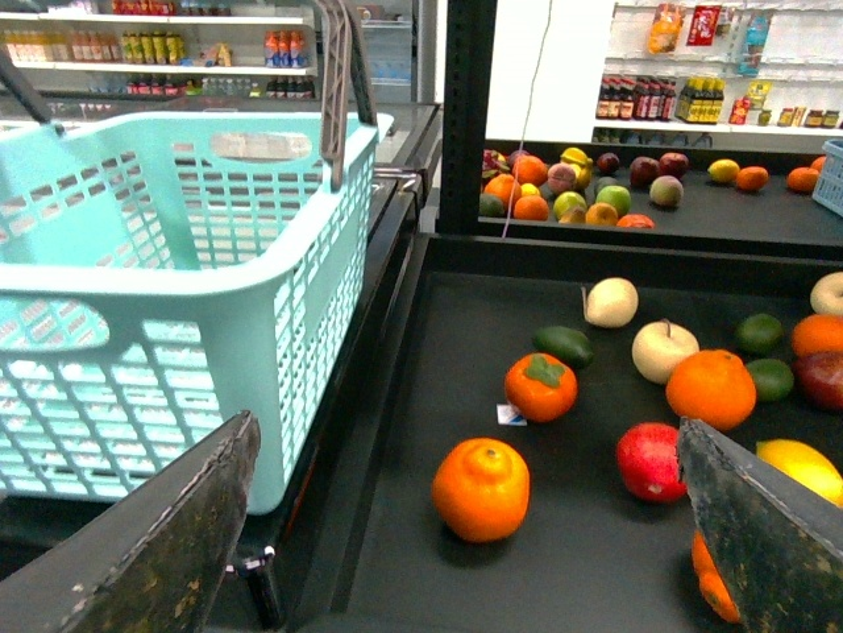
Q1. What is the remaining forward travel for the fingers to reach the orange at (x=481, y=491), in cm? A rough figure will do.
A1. Looks like 25 centimetres.

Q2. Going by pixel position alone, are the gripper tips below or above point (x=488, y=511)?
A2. In the image, the gripper tips are above point (x=488, y=511).

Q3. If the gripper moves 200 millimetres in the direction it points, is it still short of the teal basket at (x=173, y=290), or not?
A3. No

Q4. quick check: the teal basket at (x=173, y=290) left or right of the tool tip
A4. Hmm, left.

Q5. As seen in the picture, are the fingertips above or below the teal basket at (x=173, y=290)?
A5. The fingertips appear below the teal basket at (x=173, y=290) in the picture.

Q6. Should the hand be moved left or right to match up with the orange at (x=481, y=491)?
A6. My answer: right.

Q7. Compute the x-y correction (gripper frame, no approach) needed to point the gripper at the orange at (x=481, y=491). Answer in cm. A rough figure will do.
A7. You'd move 5 centimetres right and 30 centimetres down.

